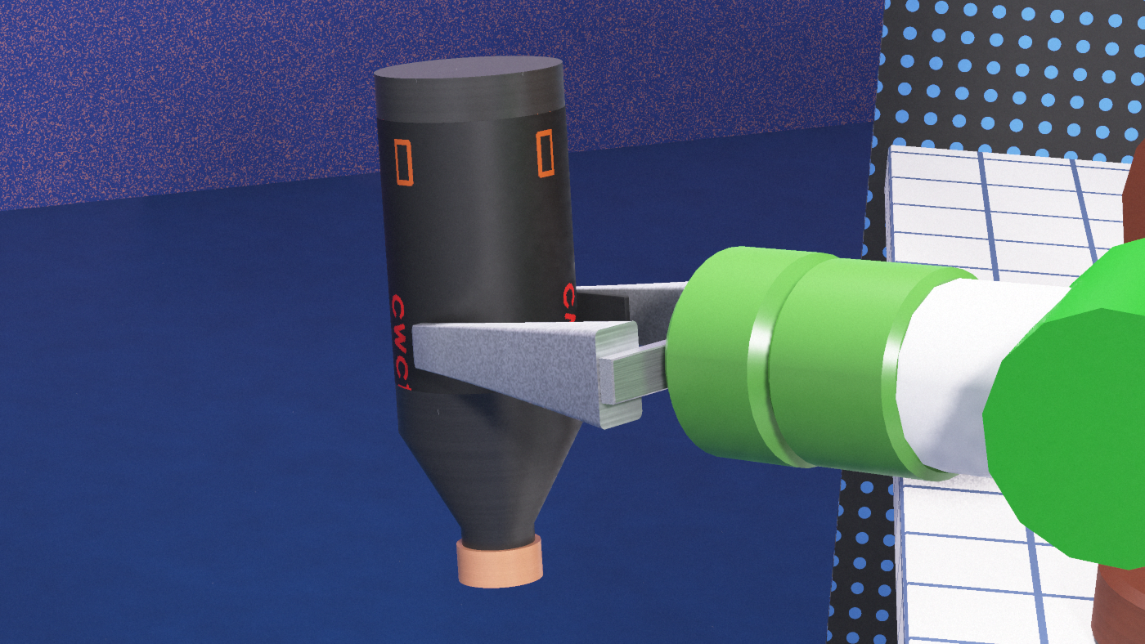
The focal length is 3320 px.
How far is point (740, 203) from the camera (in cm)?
426.9
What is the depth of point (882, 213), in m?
2.063
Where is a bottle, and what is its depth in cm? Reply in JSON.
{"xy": [478, 266], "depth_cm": 112.2}
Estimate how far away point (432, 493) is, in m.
3.259
